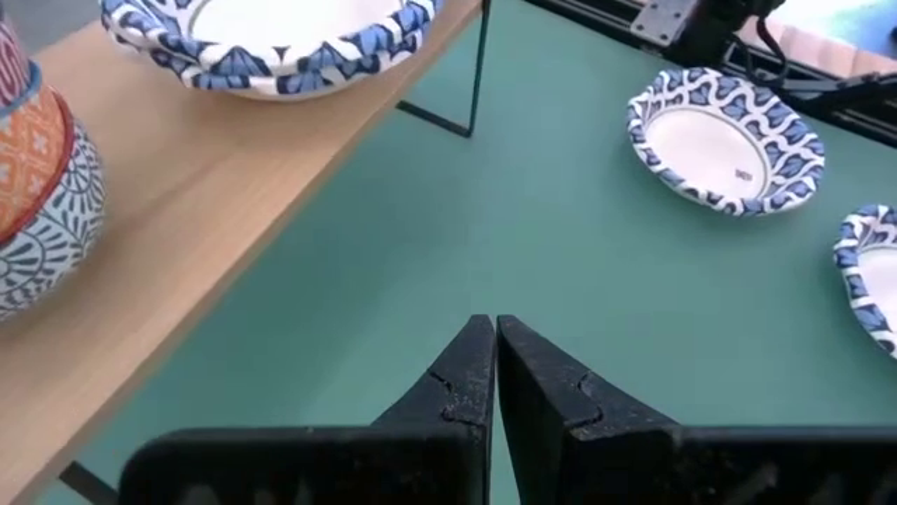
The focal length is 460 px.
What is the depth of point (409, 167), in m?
0.46
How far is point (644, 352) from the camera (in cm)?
37.4
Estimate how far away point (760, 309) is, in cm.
39.9
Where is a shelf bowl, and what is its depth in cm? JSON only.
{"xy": [48, 247], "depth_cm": 16.3}
